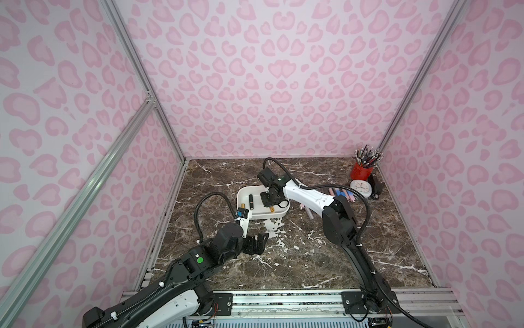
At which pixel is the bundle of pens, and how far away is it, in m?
(366, 157), 1.049 m
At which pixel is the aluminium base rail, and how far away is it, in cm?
(412, 304), 75.7 cm
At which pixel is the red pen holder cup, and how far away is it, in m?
(357, 172), 1.061 m
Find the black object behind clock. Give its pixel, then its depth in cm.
(377, 186), 104.2 cm
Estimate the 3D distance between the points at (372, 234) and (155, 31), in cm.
122.6
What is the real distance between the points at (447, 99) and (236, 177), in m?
0.993
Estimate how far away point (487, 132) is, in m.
0.657
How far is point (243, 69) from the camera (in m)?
0.895
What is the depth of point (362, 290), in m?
0.680
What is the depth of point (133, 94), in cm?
85.7
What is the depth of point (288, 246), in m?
0.894
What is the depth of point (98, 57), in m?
0.688
